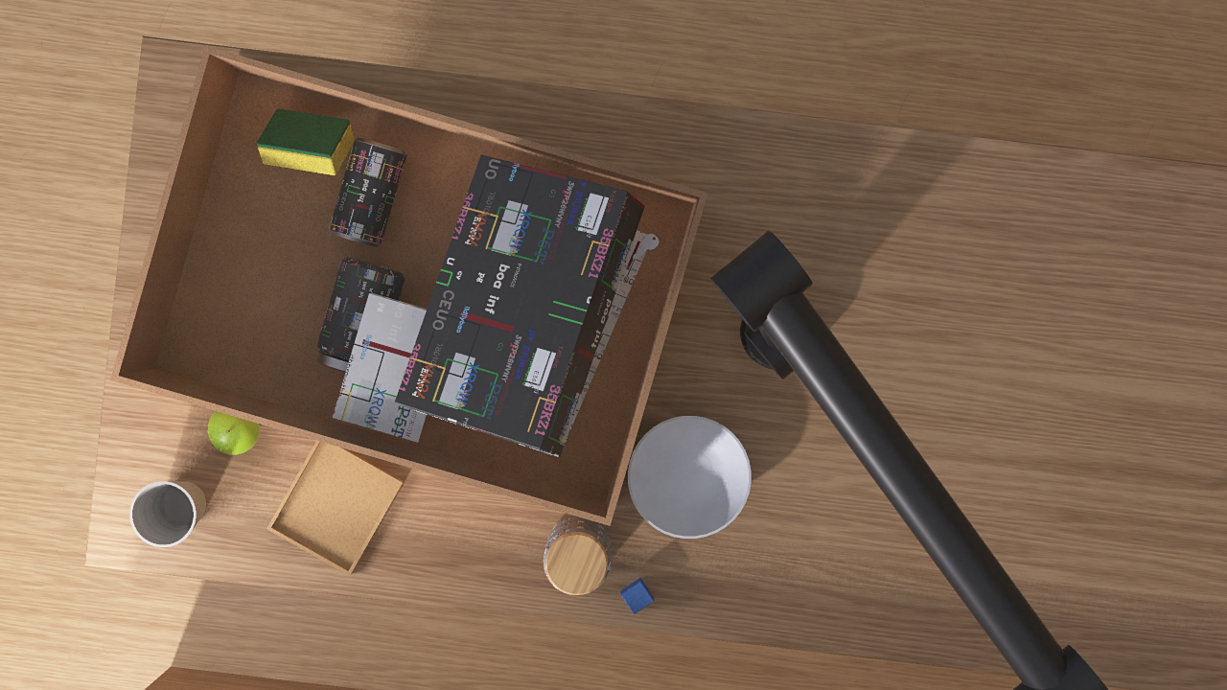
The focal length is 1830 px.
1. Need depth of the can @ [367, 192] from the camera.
2.20 meters
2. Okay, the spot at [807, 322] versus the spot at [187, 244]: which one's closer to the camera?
The spot at [807, 322]
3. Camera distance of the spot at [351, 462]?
2.27 meters
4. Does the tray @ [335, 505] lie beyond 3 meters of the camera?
Nope
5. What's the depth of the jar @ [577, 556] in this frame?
2.14 meters
